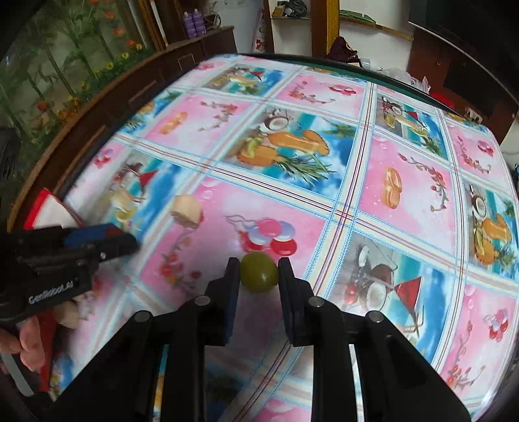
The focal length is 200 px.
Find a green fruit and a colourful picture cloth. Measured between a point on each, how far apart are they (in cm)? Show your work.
Green fruit: pixel (258, 270), depth ≈ 11.1 cm
Colourful picture cloth: pixel (388, 200), depth ≈ 15.6 cm
Gap across the image ≈ 12.9 cm
Depth gap = 15.6 - 11.1 = 4.5 cm
Distance = √(gap across the image² + depth gap²) = √(12.9² + 4.5²) = 13.7 cm
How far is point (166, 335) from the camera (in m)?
0.062
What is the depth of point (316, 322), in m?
0.068
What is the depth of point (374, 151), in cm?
18.6
